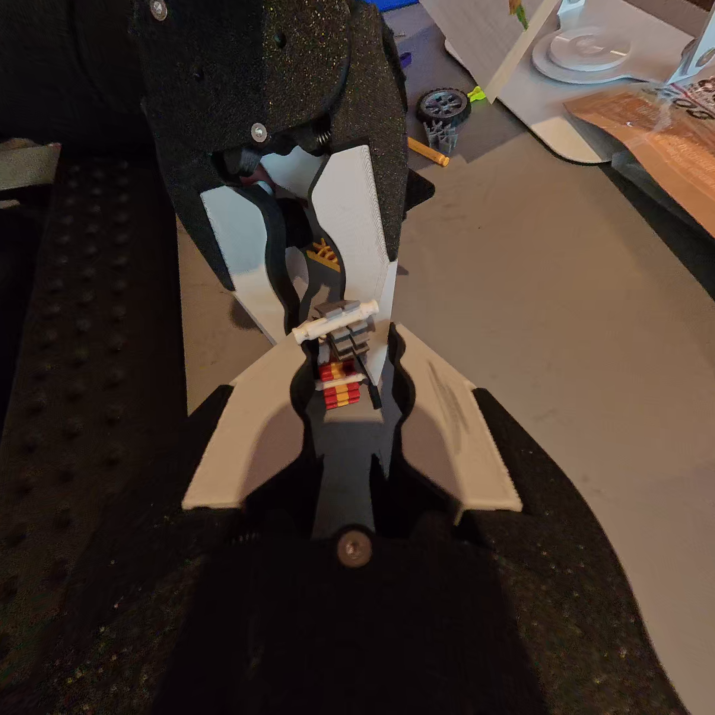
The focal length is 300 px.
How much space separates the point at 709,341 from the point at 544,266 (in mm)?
90

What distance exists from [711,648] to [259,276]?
0.231 meters

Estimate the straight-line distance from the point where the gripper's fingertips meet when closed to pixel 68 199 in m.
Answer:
0.272

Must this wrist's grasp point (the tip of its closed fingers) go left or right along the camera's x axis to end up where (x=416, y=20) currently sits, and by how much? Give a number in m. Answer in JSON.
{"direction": "right", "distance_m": 0.064}

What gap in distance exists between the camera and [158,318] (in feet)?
0.629

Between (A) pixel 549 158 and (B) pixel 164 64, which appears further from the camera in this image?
(A) pixel 549 158

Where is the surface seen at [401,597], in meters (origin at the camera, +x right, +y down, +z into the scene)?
(0.007, 0.037, 0.046)

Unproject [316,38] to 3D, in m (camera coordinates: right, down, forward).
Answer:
(-0.012, -0.095, 0.090)

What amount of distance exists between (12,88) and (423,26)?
36.8 centimetres

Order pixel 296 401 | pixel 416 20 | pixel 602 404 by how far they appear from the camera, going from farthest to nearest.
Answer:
pixel 416 20
pixel 602 404
pixel 296 401

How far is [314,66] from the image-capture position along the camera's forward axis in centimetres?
9.3

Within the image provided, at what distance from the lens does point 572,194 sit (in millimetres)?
208

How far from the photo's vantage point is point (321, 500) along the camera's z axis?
0.152 meters

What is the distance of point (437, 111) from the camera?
256mm

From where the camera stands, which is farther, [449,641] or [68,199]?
[68,199]

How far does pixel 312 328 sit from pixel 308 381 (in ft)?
0.072

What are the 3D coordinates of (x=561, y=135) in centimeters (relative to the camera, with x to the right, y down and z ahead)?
(15.4, -16.8, 22.7)

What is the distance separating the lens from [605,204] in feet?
0.661

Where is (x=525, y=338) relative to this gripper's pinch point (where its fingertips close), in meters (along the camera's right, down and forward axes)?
(0.096, 0.004, 0.020)

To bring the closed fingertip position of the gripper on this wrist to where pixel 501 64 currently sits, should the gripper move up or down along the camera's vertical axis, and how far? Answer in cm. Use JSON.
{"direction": "up", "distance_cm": 16.1}

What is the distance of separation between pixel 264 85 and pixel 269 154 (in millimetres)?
27

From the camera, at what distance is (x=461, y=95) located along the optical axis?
0.255 metres

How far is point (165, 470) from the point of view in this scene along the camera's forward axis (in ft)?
0.223

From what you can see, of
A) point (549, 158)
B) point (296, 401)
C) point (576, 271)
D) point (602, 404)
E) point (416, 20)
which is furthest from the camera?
point (416, 20)

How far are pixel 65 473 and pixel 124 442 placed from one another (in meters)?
0.032

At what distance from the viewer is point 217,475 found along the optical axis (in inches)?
2.65

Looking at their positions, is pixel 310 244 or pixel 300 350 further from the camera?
pixel 310 244
